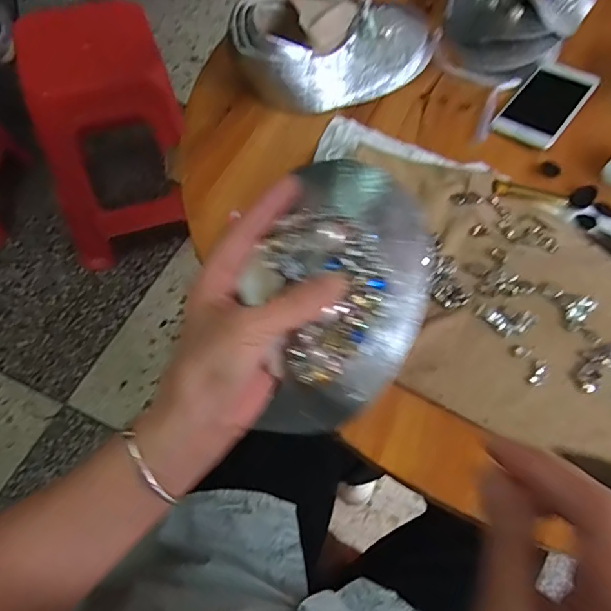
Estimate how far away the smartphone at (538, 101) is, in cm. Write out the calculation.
Edges: (573, 68), (515, 141)
Real size across the view: about 11.6 cm
Size in pixels = sqrt((573 - 515)^2 + (141 - 68)^2) = 93 px
Focal length: about 490 px
Distance from the camera = focal length * real size / size in pixels = 490 * 11.6 / 93 = 61.1 cm
